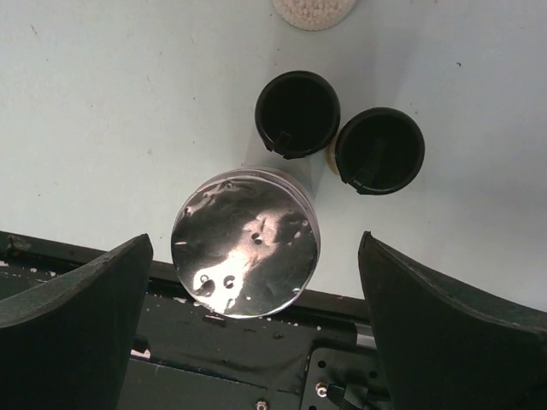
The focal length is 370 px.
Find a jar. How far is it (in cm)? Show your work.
Position in the image: (246, 243)
Endpoints: (171, 253), (318, 234)
Size in the image = sqrt((318 - 171)^2 + (253 - 234)^2) = 148 px
True size ≈ 5.9 cm
Distance = focal length * true size / size in the image = 370 * 5.9 / 148 = 14.8 cm
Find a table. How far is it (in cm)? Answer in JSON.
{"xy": [62, 102], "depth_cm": 29.6}
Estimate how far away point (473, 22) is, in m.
0.254
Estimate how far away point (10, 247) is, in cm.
32.3
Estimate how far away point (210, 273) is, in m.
0.147
